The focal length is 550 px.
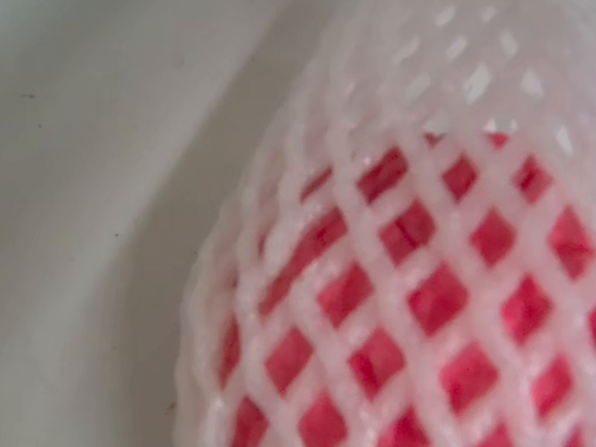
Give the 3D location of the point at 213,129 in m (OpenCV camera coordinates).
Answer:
(-0.023, -0.023, 0.154)

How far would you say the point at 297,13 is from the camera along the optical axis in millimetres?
172

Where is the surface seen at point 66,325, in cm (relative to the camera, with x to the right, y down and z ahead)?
(-5.5, 2.3, 13.0)

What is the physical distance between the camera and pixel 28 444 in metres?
0.119

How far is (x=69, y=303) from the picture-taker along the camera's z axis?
0.132m

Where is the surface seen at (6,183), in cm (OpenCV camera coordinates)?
(-7.4, -0.9, 14.2)

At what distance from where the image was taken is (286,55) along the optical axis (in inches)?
6.52

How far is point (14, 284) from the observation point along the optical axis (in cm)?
13.2

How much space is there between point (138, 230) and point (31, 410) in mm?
47

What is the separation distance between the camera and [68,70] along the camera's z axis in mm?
157

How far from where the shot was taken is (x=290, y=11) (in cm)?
17.2

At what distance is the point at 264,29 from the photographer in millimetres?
169

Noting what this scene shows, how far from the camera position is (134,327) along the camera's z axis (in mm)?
131
